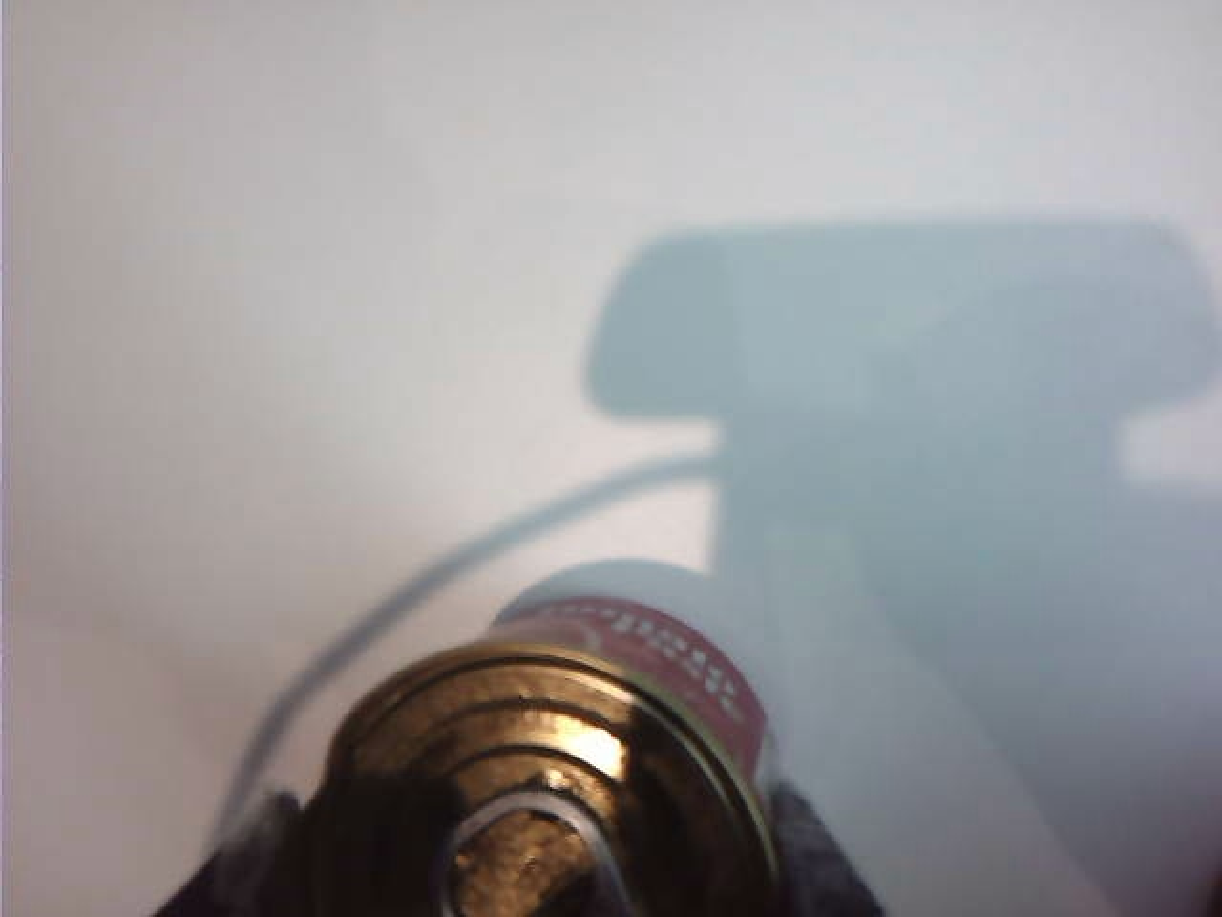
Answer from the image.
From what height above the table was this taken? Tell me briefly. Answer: The lens's height over the table is 13 cm.
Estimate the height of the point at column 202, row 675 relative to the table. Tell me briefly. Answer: Measured up from the table, the point at column 202, row 675 is at 0 cm.
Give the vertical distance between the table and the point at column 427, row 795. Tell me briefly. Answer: The point at column 427, row 795 is 4 cm above the table.
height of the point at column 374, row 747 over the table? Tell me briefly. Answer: The point at column 374, row 747 is 4 cm above the table.
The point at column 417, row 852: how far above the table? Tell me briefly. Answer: Measured up from the table, the point at column 417, row 852 is at 4 cm.
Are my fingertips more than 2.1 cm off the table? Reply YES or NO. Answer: YES
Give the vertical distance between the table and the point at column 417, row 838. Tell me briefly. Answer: Relative to the table, the height of the point at column 417, row 838 is 4 cm.
